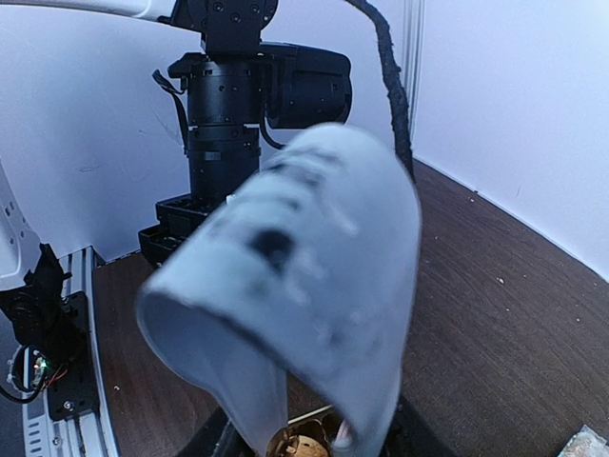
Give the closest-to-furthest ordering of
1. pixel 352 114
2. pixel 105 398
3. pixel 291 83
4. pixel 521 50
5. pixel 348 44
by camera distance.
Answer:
pixel 291 83 < pixel 105 398 < pixel 521 50 < pixel 348 44 < pixel 352 114

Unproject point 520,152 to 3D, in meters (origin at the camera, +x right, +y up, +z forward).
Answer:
(0.395, 0.137, 0.503)

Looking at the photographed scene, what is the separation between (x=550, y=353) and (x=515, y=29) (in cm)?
52.0

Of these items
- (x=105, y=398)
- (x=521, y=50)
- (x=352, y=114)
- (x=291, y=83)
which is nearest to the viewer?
(x=291, y=83)

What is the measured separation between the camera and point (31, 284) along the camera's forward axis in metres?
0.23

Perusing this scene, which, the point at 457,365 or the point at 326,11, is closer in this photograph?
the point at 457,365

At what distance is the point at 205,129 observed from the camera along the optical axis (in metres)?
0.22

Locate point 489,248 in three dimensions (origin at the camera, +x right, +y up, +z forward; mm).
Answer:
(295, -36, 472)

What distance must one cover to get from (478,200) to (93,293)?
0.70 m

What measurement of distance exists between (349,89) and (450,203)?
16.26 inches

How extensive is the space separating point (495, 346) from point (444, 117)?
1.612ft

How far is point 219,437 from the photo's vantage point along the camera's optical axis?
0.06m

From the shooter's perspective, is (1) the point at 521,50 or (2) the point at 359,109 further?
(2) the point at 359,109

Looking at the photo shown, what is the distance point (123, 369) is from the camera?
1.025ft

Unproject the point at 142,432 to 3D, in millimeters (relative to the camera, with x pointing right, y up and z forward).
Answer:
(-173, -213, 255)

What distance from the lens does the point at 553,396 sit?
262 mm

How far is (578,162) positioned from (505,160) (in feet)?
0.50

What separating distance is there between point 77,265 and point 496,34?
0.85m

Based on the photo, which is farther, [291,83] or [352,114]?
[352,114]

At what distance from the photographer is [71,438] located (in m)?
0.23

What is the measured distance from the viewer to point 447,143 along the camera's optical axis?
653mm

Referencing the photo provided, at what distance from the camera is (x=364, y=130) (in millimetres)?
683

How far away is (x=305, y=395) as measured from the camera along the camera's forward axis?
11.85 inches
